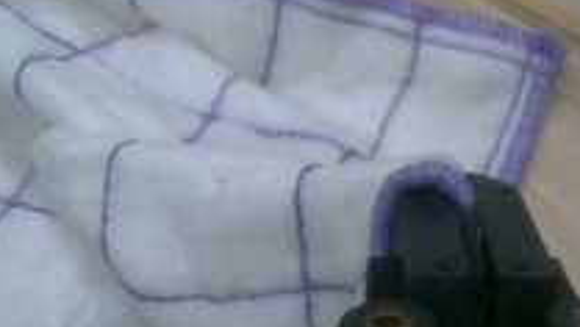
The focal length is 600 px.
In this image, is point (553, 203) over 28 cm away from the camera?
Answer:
Nope.
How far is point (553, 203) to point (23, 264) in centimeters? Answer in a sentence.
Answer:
That's roughly 15.3 cm.
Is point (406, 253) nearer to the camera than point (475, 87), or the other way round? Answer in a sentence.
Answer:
Point (406, 253) is closest.
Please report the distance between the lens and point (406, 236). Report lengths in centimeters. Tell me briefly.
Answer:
8.8 cm from the camera.
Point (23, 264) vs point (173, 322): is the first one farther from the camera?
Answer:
Yep.
